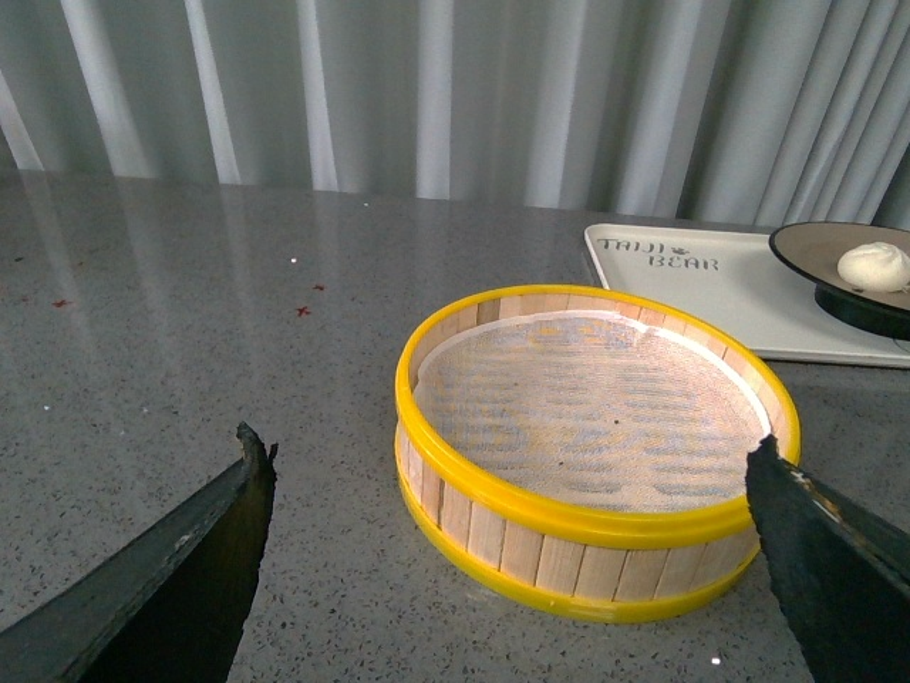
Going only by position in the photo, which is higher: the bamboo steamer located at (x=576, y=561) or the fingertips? The fingertips are higher in the photo.
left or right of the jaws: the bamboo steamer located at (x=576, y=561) That's right.
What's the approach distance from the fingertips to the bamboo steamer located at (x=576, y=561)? 90 mm in the pointing direction.
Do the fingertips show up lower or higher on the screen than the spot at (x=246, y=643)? The fingertips are higher in the frame.
